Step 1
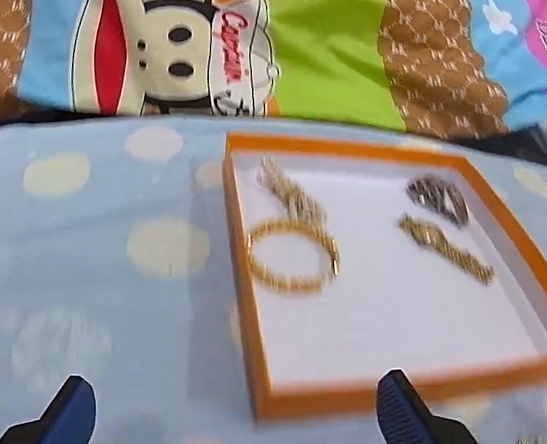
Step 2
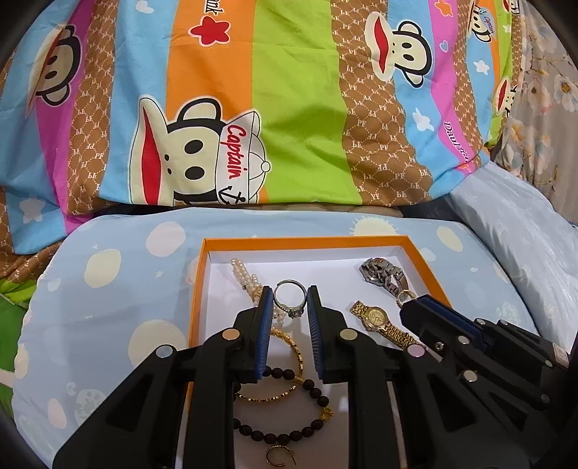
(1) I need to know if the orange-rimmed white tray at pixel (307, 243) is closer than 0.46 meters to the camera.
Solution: Yes
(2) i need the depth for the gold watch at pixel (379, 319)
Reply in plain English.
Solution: Looking through the camera, the gold watch at pixel (379, 319) is about 0.168 meters away.
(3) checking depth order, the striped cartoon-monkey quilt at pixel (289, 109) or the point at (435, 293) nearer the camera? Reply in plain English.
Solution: In the depth comparison of the striped cartoon-monkey quilt at pixel (289, 109) and the point at (435, 293), the closer one is the point at (435, 293).
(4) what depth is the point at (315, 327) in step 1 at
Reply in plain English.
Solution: The depth of the point at (315, 327) in step 1 is 0.234 meters.
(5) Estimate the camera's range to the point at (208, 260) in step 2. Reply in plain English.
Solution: The range from the camera to the point at (208, 260) in step 2 is 0.187 meters.
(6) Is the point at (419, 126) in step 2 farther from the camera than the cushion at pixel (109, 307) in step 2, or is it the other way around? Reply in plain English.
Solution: Between the cushion at pixel (109, 307) in step 2 and the point at (419, 126) in step 2, the one that lies farther from the camera is the point at (419, 126) in step 2.
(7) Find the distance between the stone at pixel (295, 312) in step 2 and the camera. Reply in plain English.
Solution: Looking through the camera, the stone at pixel (295, 312) in step 2 is about 0.125 meters away.
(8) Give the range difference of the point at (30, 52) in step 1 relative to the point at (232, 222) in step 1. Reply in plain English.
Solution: From the viewpoint, the point at (30, 52) in step 1 is farther than the point at (232, 222) in step 1 by approximately 0.117 meters.
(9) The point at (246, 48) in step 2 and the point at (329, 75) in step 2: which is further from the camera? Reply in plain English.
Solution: Out of the point at (246, 48) in step 2 and the point at (329, 75) in step 2, the one further from the camera is the point at (329, 75) in step 2.
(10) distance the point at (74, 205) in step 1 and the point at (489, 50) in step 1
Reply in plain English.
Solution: In the real scene, the point at (74, 205) in step 1 and the point at (489, 50) in step 1 are separated by 0.530 meters, point to point.
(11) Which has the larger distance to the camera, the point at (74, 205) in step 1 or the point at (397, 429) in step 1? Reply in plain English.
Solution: Ranking the point at (74, 205) in step 1 and the point at (397, 429) in step 1 by depth, the farther comes out as the point at (74, 205) in step 1.
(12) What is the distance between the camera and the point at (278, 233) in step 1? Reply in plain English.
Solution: The point at (278, 233) in step 1 appears at a camera distance of 0.288 meters.
